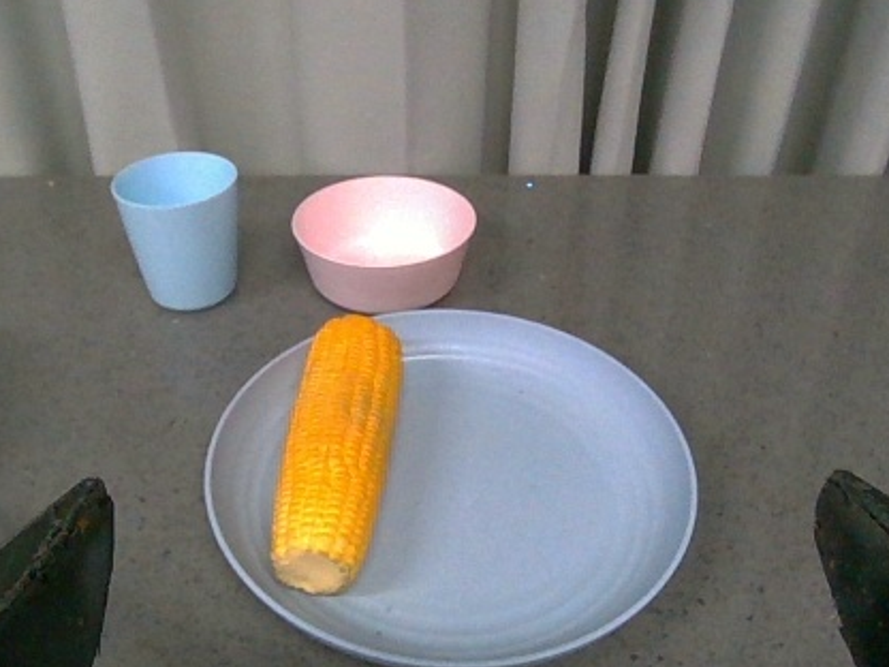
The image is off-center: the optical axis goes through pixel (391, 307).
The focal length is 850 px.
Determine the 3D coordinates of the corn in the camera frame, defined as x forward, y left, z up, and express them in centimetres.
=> (38.6, 2.3, -5.6)
